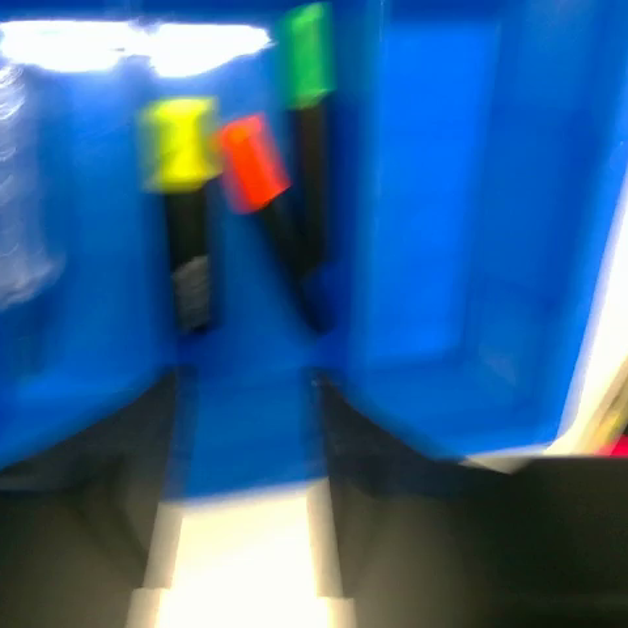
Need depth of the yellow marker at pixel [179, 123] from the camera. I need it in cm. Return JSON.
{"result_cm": 21.6}

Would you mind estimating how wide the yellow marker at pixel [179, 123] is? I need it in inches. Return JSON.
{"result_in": 1.1}

